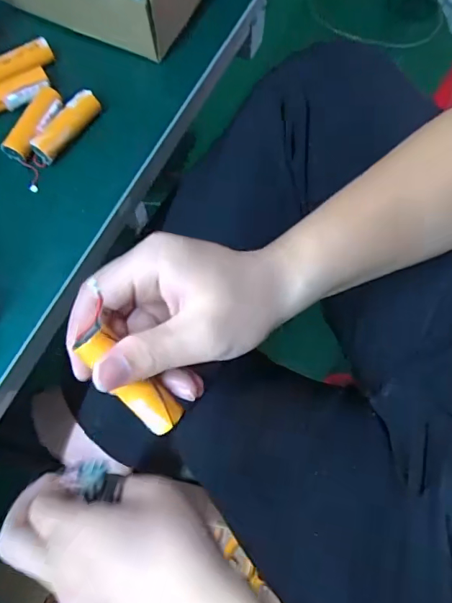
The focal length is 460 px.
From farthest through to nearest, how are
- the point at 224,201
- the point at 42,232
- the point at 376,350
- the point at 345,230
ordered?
the point at 224,201 > the point at 376,350 > the point at 42,232 > the point at 345,230

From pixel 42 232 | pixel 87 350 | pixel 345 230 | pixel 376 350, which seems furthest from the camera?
pixel 376 350

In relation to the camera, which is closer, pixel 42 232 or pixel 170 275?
pixel 170 275

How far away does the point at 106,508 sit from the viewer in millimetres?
271

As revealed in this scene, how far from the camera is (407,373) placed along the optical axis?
43.8cm

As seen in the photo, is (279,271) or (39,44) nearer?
(279,271)

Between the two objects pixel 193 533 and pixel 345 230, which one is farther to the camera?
pixel 345 230

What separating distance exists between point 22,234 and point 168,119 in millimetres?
173

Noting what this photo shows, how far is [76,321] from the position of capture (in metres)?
0.248

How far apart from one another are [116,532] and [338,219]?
0.237m

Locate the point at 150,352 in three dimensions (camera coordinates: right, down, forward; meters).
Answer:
(-0.039, 0.026, 0.236)

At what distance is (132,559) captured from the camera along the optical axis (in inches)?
10.02

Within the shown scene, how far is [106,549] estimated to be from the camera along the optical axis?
0.841ft

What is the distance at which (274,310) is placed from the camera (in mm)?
277

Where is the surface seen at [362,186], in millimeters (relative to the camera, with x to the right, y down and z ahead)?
(99, -84, 331)

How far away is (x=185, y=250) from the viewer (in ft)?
0.860

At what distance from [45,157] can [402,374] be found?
386mm

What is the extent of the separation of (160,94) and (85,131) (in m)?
0.081

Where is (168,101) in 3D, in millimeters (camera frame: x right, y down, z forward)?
(-56, -193, 441)

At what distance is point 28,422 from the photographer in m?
0.493

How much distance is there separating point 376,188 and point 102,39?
1.047 ft

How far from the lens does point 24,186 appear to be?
1.318 feet

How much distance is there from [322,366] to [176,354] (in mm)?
343
